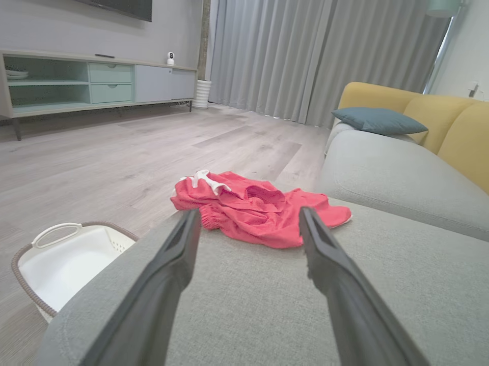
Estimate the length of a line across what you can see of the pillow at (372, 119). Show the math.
Real size: about 65.5 cm
Edges: (332, 112), (427, 130)
Size in the image = sqrt((427 - 332)^2 + (130 - 112)^2) = 97 px
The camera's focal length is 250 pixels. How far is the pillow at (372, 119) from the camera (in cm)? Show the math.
Distance = focal length * real size / size in the image = 250 * 65.5 / 97 = 168.8 cm
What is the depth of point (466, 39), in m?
2.240
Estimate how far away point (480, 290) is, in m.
0.311
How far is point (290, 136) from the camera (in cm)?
277.2
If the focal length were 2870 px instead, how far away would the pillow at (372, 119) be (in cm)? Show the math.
Distance = focal length * real size / size in the image = 2870 * 65.5 / 97 = 1938.0 cm
